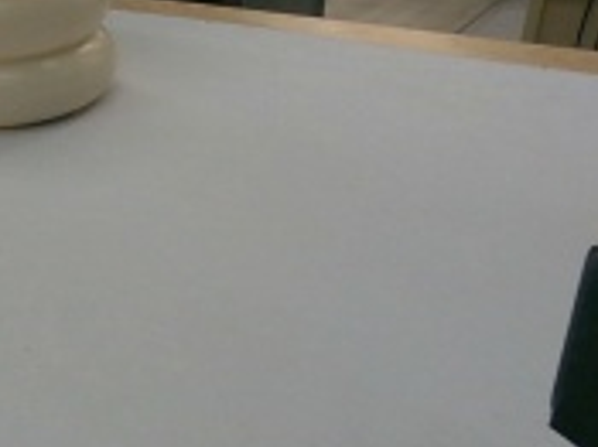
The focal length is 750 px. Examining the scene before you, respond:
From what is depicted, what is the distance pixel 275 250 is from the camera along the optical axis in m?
0.263

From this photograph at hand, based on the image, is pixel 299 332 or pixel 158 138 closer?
pixel 299 332

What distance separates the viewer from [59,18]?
1.083 feet

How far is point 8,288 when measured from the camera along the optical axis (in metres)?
0.236

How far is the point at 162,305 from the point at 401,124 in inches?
6.63

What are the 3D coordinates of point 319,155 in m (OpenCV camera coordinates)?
(0.007, -0.029, 0.329)

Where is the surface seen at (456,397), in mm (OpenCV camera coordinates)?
(40, 46, 206)

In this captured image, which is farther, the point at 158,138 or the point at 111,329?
the point at 158,138

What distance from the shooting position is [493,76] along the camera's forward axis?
1.358 ft

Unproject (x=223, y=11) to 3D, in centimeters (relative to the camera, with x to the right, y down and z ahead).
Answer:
(-5.9, -15.9, 57.6)

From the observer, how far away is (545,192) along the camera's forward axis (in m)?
0.306

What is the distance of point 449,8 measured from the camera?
10.353 feet

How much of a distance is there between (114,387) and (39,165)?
0.488 feet

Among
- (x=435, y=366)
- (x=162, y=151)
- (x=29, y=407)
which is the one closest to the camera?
(x=29, y=407)

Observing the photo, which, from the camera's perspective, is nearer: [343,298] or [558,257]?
[343,298]

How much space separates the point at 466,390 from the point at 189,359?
7.5 centimetres

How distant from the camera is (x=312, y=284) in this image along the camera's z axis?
0.247m

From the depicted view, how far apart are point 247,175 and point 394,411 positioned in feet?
0.454

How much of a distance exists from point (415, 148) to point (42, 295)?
176mm

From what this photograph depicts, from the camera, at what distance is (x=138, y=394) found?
198 mm

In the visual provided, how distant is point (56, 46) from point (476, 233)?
0.201 meters

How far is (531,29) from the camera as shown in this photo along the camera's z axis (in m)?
1.581

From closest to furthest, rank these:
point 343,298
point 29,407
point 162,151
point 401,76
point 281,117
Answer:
point 29,407
point 343,298
point 162,151
point 281,117
point 401,76
